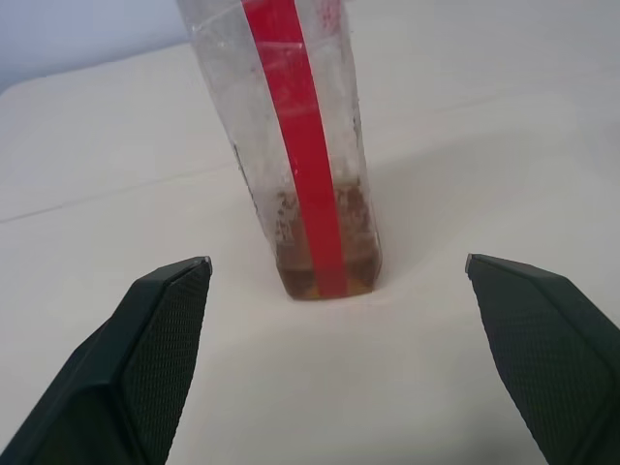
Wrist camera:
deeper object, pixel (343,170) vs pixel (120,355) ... Pixel (343,170)
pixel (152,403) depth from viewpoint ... 6.6 cm
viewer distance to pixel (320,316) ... 15.9 cm
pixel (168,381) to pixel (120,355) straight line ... 1.5 cm
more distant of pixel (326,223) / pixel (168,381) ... Pixel (326,223)
